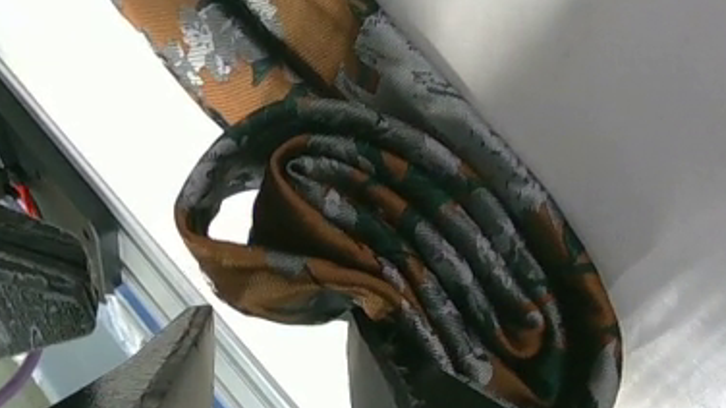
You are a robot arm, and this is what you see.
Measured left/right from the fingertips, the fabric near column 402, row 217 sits 2.1 centimeters right.
